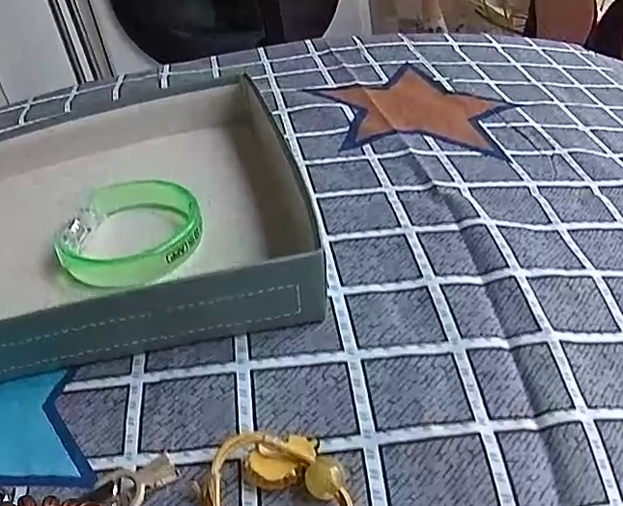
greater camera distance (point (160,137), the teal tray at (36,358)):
point (160,137)
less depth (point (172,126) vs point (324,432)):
point (324,432)
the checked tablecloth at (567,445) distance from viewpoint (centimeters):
19.2
